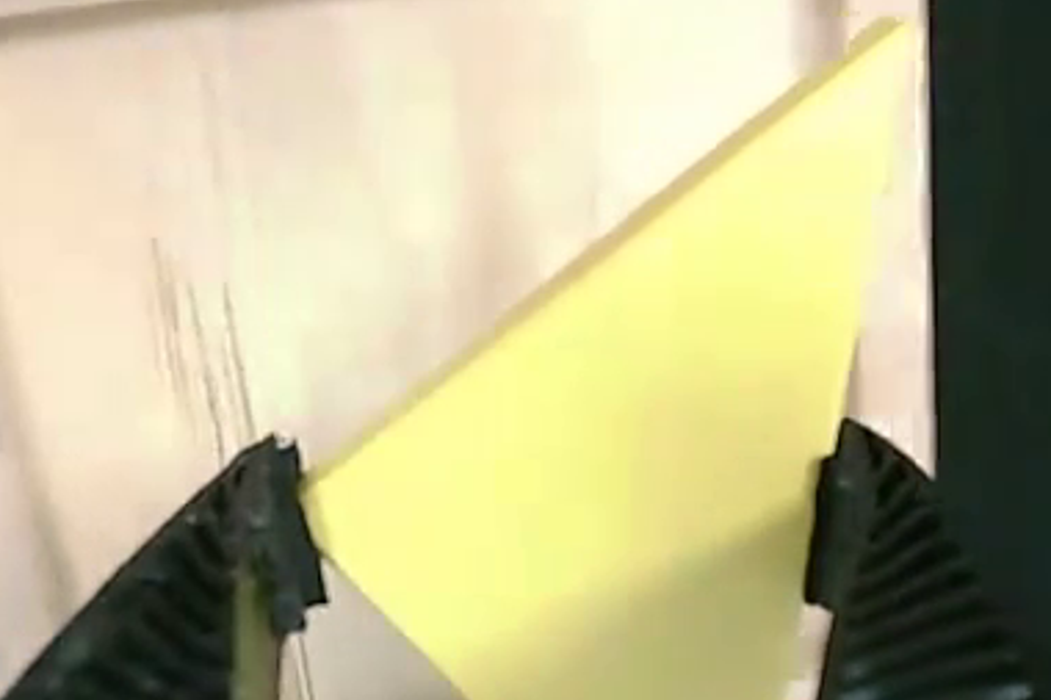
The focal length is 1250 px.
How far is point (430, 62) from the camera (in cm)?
14.2
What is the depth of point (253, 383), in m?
0.15
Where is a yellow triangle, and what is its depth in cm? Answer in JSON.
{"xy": [623, 521], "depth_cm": 12.9}
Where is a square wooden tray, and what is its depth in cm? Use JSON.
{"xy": [344, 214], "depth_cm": 14.5}
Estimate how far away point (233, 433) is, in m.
0.15
